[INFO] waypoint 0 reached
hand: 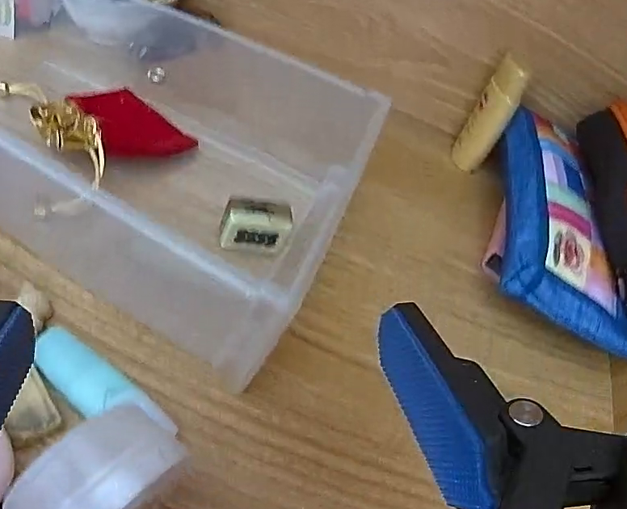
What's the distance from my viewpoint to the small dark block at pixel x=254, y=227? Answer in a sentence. I'd say 256 millimetres.
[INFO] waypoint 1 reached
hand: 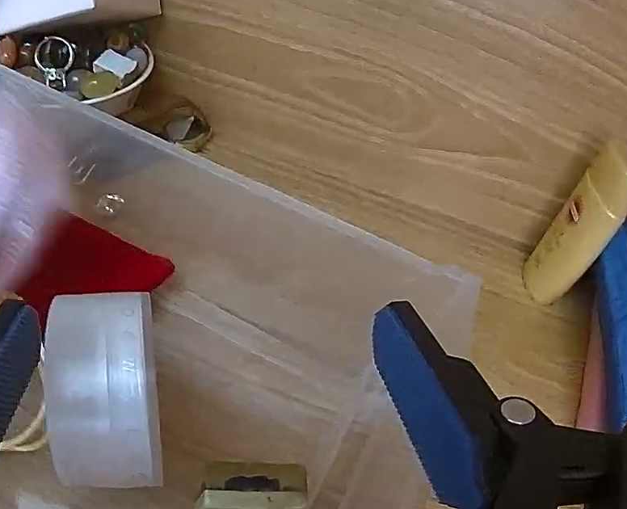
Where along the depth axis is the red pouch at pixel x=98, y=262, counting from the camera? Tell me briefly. Estimated at 211 millimetres.
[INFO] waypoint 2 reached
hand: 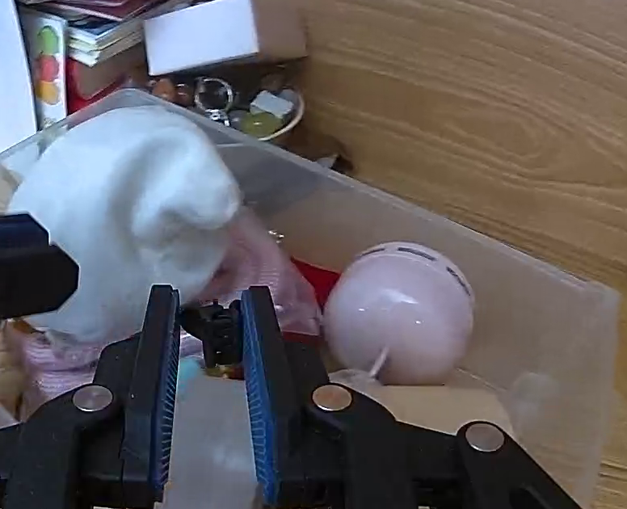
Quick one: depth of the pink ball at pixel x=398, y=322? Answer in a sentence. The depth is 185 millimetres.
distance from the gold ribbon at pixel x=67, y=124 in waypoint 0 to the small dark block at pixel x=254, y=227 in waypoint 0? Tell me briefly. Looks like 120 millimetres.
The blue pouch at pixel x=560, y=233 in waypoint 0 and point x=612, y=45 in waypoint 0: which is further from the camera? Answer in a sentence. It would be point x=612, y=45 in waypoint 0.
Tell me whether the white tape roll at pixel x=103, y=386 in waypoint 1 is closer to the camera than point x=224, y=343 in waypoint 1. Yes.
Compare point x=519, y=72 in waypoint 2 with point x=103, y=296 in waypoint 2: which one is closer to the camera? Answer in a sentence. Point x=103, y=296 in waypoint 2 is closer to the camera.
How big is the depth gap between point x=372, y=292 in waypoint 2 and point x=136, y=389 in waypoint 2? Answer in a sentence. I'd say 108 millimetres.
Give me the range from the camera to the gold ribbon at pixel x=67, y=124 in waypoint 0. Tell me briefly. Estimated at 246 millimetres.
